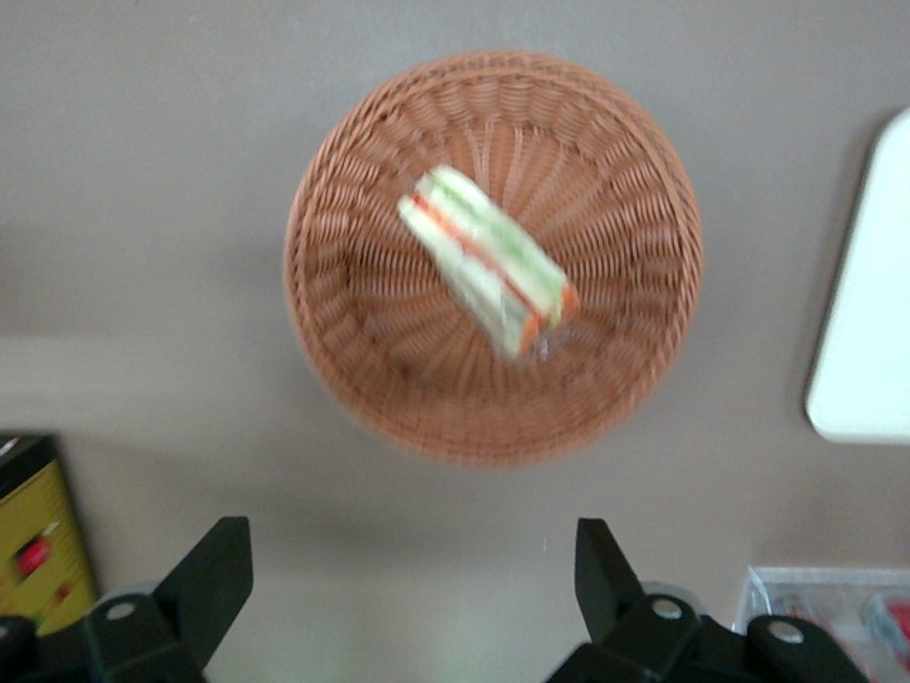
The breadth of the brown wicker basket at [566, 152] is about 28.8 centimetres.
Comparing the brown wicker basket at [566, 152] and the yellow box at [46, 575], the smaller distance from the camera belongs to the brown wicker basket.
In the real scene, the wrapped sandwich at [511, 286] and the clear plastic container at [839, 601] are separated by 50.1 centimetres, point to point.
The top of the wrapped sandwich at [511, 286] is 12.7 centimetres above the tabletop.
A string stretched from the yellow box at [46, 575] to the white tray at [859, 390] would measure 71.6 centimetres.
